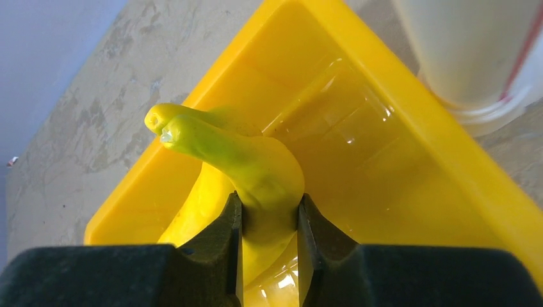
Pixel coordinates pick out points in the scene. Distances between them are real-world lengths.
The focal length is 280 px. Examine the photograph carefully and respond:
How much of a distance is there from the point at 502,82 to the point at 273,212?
0.120 meters

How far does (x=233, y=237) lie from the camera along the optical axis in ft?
0.292

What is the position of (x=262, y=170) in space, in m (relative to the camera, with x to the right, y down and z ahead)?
(-0.006, 0.005, 0.110)

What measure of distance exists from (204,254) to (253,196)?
46mm

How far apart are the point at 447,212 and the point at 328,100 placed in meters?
0.087

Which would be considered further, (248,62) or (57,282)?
(248,62)

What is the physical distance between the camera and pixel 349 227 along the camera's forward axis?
0.519 feet

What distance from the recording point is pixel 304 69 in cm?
16.1

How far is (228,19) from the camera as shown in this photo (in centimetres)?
23.4

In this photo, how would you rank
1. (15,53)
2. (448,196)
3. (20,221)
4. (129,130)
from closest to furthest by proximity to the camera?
(448,196) < (129,130) < (15,53) < (20,221)

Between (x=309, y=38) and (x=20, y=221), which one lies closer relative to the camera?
(x=309, y=38)

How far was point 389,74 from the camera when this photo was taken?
0.095 meters

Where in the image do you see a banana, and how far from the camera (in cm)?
[255,163], 10.8 cm

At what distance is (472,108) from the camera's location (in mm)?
131

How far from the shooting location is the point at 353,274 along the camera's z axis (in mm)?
40

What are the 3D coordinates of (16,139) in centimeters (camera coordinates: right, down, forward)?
(-53.3, -3.6, 56.3)

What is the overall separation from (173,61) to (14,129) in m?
0.485

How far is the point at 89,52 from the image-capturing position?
1.362 feet
